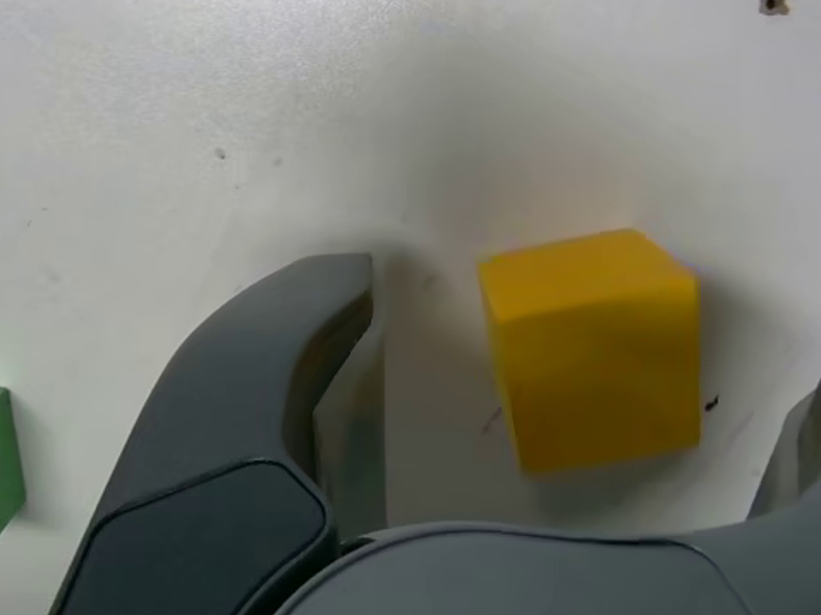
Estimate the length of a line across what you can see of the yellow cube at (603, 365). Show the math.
Actual span ≈ 5.0 cm
Edge pixels: (582, 238), (619, 461)
Apparent span = √((619 - 582)² + (461 - 238)²) = 226 px
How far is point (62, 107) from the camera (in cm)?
15.4
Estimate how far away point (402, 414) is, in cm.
18.4
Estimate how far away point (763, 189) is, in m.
0.153
